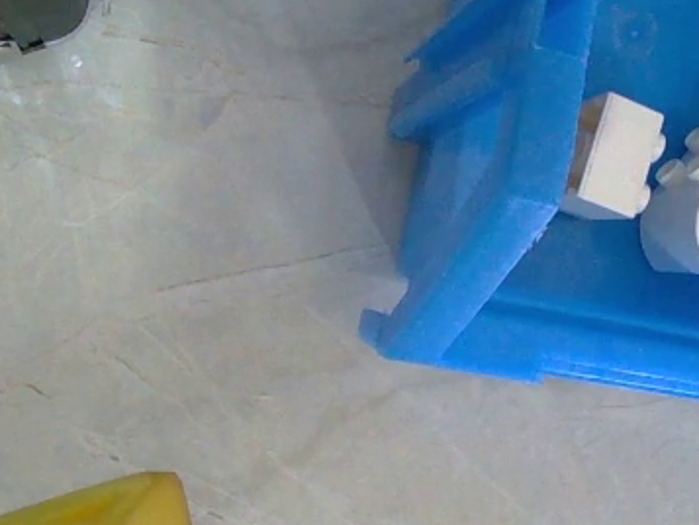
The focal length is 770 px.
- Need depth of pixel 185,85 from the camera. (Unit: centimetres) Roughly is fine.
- 22 cm
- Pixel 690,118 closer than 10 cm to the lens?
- no
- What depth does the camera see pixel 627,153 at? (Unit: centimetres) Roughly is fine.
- 21 cm
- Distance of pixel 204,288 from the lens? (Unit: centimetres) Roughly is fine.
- 22 cm
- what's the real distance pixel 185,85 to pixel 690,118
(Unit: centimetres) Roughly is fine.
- 16 cm
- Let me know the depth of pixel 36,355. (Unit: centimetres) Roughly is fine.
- 22 cm
